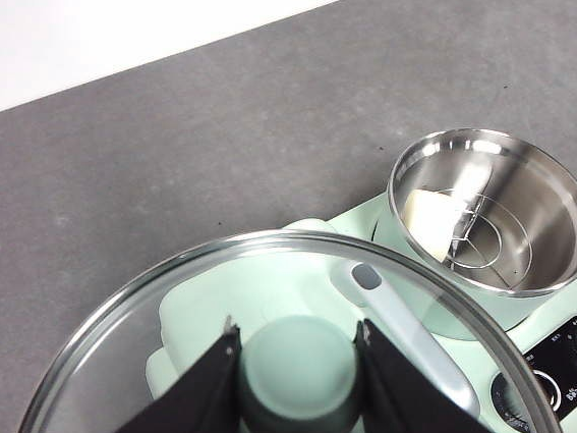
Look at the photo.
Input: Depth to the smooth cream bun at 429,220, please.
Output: 0.378 m
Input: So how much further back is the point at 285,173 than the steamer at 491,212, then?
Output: 0.127 m
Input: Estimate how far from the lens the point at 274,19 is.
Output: 0.718 m
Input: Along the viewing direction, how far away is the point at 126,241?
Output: 0.484 m
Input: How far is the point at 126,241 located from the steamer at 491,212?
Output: 0.359 m
